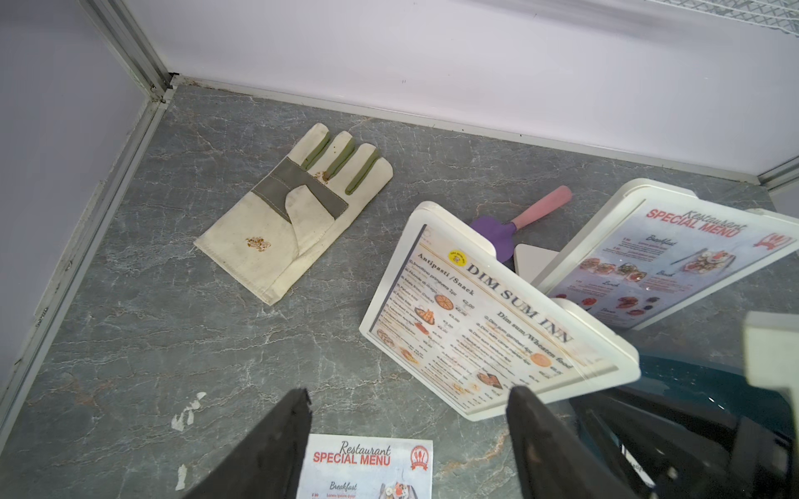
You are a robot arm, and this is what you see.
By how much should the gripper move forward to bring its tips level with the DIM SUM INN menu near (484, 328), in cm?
10.0 centimetres.
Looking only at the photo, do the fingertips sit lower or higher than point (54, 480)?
Higher.
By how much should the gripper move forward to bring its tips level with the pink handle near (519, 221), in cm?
33.7 centimetres.
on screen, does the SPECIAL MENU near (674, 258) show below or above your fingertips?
Above.
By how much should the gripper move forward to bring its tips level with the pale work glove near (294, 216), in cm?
29.7 centimetres.
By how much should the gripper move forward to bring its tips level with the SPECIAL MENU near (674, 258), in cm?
17.2 centimetres.
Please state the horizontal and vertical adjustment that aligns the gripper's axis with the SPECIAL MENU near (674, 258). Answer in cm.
Right by 26.0 centimetres, down by 4.4 centimetres.
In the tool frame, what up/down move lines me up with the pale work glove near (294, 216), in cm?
Down by 5.1 centimetres.
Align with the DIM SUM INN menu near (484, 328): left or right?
Right.
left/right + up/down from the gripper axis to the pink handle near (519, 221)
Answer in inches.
Right by 7.1 inches, down by 3.0 inches.
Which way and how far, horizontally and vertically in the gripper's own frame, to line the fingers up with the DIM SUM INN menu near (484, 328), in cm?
Right by 6.1 centimetres, down by 6.0 centimetres.
